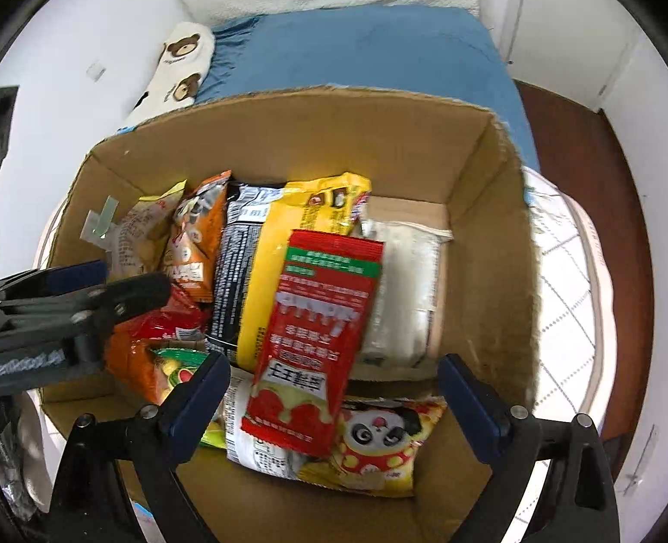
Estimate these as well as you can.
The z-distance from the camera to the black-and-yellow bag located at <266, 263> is 17.2 cm.
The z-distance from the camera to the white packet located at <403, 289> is 15.8 cm.
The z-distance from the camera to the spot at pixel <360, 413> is 13.8 cm.
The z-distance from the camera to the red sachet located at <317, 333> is 14.7 cm.
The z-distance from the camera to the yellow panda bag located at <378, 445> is 12.6 cm.
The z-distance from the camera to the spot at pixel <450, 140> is 13.6 cm.
